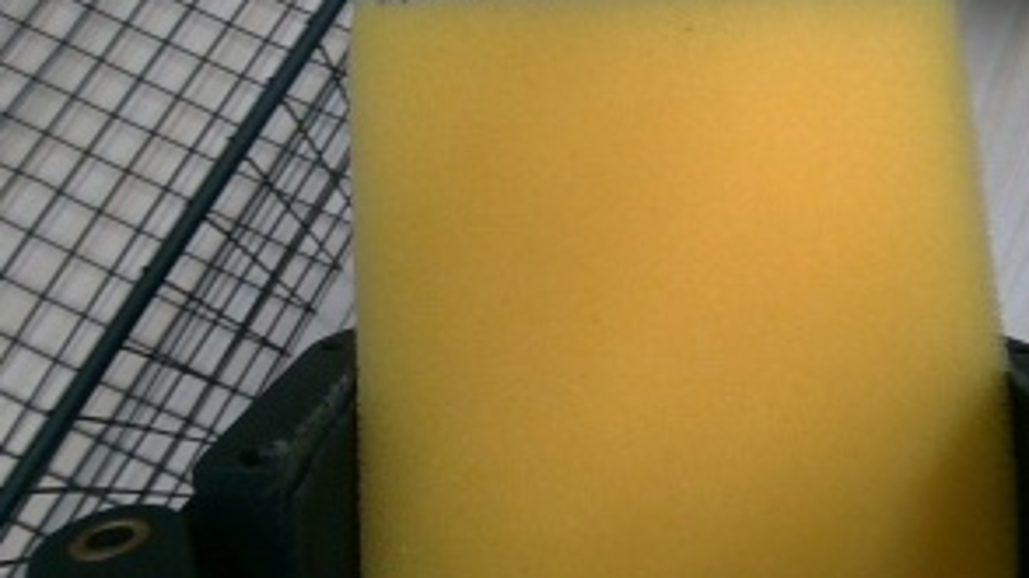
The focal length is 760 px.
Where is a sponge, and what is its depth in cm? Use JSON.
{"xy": [670, 373], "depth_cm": 7.8}
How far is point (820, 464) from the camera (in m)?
0.08
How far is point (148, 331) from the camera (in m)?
0.20
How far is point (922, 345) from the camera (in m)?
0.08
